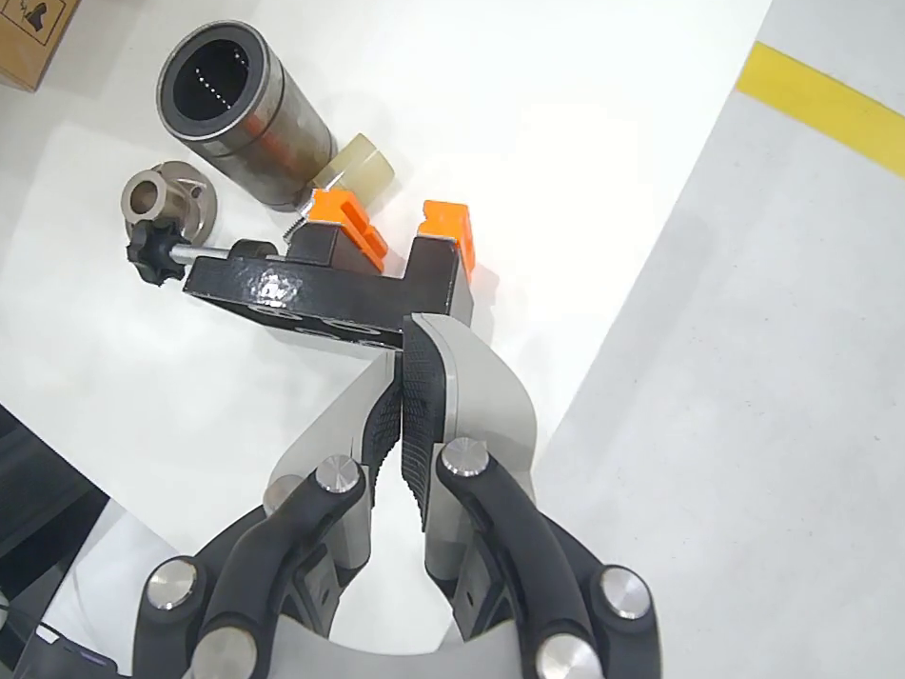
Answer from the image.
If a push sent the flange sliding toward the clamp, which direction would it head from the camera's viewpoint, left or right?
right

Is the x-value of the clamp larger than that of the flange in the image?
yes

